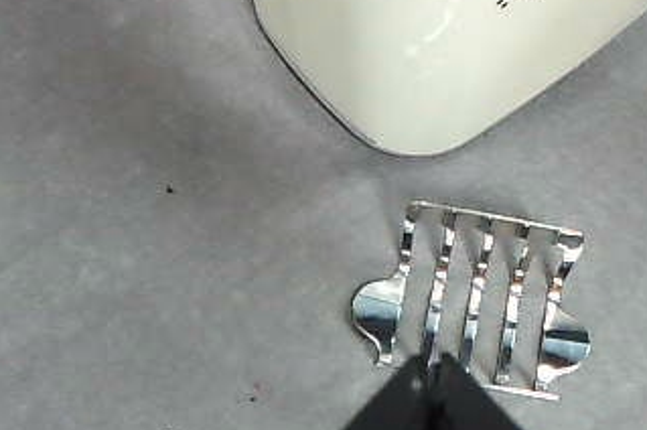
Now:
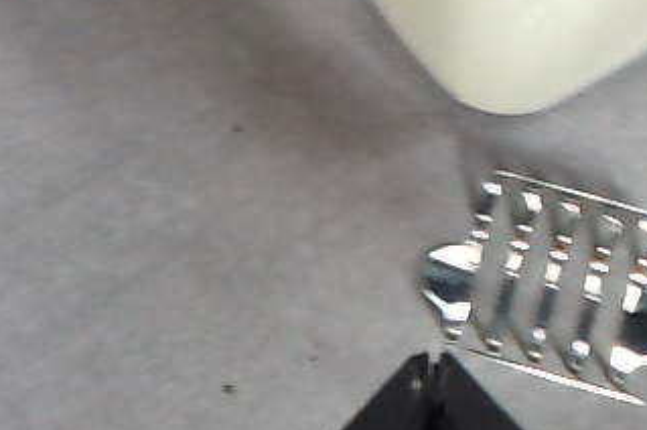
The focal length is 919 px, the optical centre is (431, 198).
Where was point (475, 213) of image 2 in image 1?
[398, 250]
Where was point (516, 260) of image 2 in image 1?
[438, 290]
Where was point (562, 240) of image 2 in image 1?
[481, 267]
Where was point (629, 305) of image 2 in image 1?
[547, 321]
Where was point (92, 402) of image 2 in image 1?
out of view
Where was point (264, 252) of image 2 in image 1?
[202, 303]
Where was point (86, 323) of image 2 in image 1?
[31, 384]
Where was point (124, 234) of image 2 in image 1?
[66, 296]
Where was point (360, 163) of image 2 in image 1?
[289, 213]
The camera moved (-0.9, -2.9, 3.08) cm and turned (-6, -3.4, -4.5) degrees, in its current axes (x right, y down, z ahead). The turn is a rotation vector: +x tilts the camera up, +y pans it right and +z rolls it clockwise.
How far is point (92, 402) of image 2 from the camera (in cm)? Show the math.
Same point in image 1: out of view, so can't triangulate
Depth by eye: about 40.6 cm
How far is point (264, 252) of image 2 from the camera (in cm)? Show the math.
Same point in image 1: (202, 303)
Lens distortion: small
Without the rotation = (202, 303) rotated by (6, 3.4, 4.5) degrees = (257, 190)
Shift in y = 190 - 252 = -62 px
Pixels from centre = 190 - 198 = -8 px
Depth = (focal length * move down - pixels from centre * move ahead) / shift = (919 * (-2.9) - (-8) * 3.08) / (-62) = (-2665.1 - (-24.64)) / (-62) = -2640.46 / (-62) = 42.6 cm
